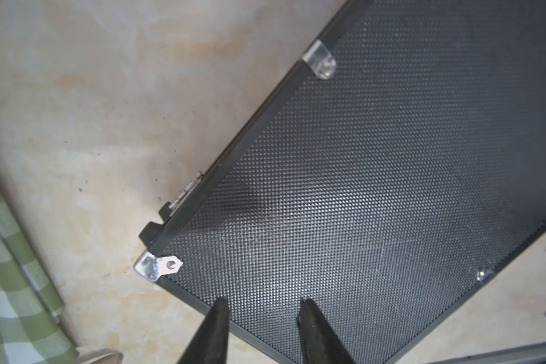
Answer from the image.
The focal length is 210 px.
Would you mind estimating how wide the hinge at x=318, y=57 is (mm)? Just the number.

11

How distant is the green checked cloth at x=3, y=303 from the hinge at x=318, y=57 (mm)? Just the number.

272

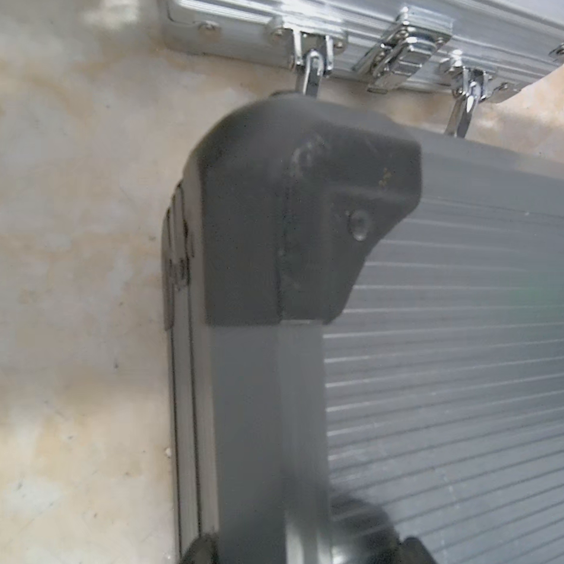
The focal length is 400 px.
Would you mind estimating how wide the silver latch at x=418, y=31 is (mm)? Just the number.

22

How distant is the silver case at x=521, y=4 from the silver latch at x=418, y=31 (mm)? Just the number.

47

